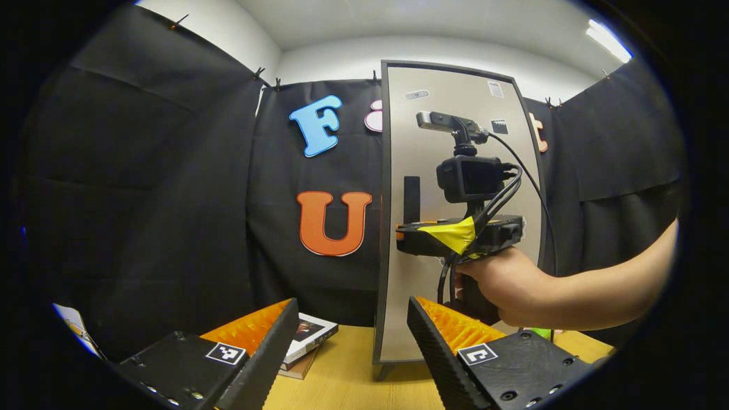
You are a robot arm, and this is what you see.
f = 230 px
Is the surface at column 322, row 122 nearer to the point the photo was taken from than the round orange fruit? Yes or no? I can't see the round orange fruit here.
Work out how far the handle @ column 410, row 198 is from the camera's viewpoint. 0.383 m
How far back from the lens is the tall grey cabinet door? 0.393 m
